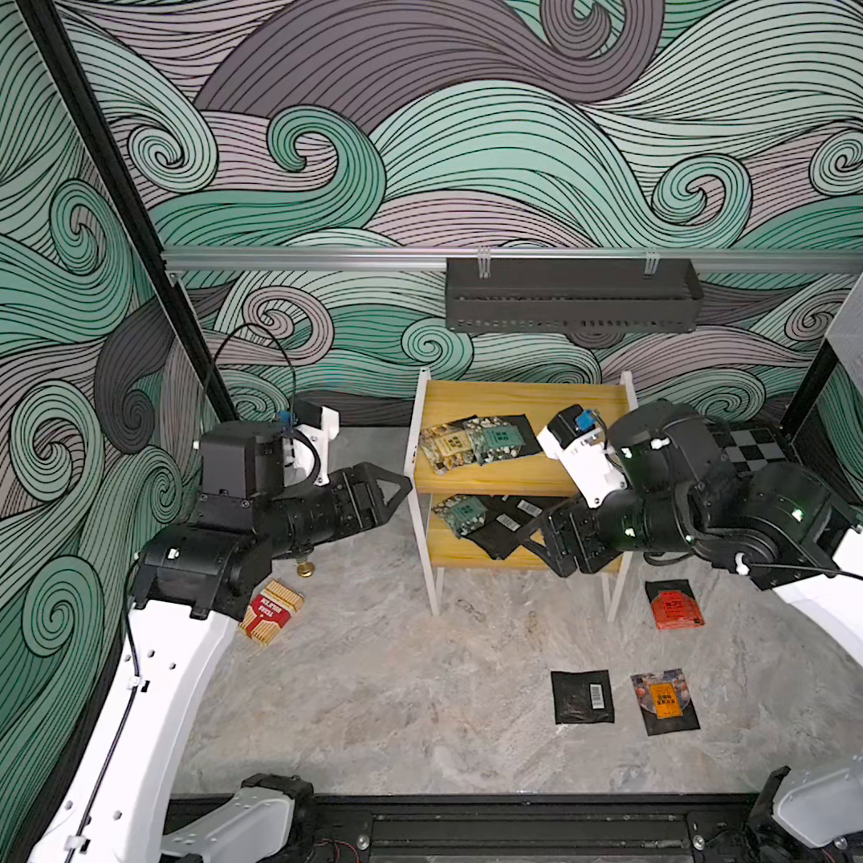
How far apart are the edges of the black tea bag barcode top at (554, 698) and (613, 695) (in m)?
0.090
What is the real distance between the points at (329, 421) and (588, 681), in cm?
55.6
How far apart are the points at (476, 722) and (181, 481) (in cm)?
69.3
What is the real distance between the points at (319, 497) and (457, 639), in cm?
45.2
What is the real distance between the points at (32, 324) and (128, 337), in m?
0.197
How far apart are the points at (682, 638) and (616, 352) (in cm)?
55.0
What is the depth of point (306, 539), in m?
0.559
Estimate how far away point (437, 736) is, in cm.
83.9
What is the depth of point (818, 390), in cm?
116.6
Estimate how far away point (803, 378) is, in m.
1.179
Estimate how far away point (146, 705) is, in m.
0.401
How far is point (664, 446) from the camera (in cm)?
42.6
